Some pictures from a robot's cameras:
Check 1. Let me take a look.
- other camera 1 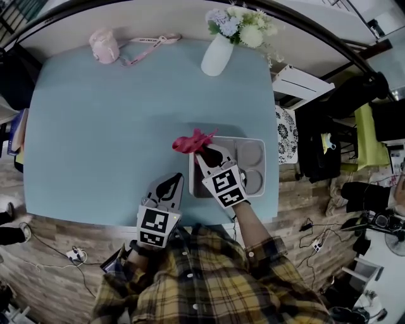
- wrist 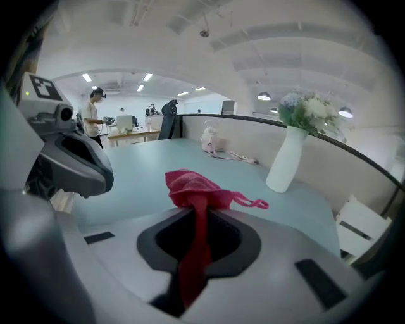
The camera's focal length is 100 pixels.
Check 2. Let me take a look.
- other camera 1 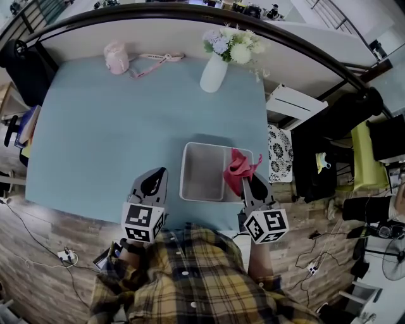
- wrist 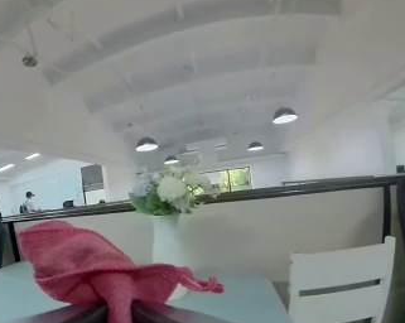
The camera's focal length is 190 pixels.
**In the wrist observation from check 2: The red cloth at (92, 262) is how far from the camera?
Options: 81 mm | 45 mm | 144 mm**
81 mm

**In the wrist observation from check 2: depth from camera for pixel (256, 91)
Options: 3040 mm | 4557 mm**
4557 mm

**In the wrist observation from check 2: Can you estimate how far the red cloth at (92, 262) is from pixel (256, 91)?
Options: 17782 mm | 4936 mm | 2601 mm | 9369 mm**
4936 mm

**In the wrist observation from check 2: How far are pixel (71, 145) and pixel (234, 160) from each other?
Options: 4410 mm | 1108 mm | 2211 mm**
4410 mm

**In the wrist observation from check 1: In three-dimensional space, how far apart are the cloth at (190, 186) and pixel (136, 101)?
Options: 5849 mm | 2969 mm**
5849 mm

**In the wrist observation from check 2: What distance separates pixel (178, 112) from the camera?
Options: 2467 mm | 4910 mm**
4910 mm

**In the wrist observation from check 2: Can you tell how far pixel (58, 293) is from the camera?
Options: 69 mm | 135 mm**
69 mm

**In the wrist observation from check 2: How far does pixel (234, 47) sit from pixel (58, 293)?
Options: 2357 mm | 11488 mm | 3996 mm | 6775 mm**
3996 mm

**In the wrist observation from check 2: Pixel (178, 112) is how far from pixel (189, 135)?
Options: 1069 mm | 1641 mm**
1069 mm

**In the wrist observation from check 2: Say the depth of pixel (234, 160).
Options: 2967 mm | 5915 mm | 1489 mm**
5915 mm

